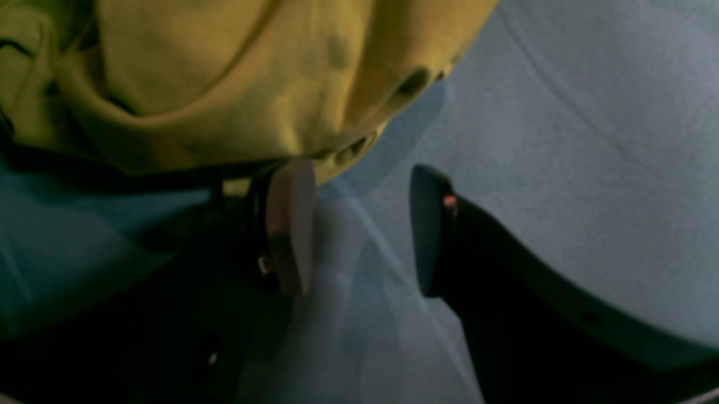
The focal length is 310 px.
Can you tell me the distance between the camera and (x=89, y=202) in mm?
136

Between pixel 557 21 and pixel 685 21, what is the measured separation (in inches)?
3.17

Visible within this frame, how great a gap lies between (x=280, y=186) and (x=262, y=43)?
0.159 feet

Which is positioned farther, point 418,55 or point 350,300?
point 350,300

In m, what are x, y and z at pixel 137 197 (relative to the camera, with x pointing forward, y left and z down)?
(0.137, 0.100, -0.002)

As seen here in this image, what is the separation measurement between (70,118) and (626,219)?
0.268m

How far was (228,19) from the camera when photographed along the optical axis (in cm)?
10.0

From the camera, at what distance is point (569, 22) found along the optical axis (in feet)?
0.549

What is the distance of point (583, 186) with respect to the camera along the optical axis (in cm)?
15.3

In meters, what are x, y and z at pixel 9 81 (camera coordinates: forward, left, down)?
(0.141, 0.165, -0.057)

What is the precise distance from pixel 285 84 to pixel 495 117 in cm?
10.7

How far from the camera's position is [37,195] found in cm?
13.5

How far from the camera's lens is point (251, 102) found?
10.2 centimetres

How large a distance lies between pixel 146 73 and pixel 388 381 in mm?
149

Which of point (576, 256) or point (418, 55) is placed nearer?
point (418, 55)

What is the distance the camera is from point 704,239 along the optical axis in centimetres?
15.3

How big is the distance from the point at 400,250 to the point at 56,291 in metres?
0.150

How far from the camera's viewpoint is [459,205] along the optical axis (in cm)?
8.6

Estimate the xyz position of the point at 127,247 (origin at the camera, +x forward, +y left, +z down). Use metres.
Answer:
(0.134, 0.102, 0.020)

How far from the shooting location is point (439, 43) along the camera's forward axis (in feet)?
0.342

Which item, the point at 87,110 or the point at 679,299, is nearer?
the point at 87,110
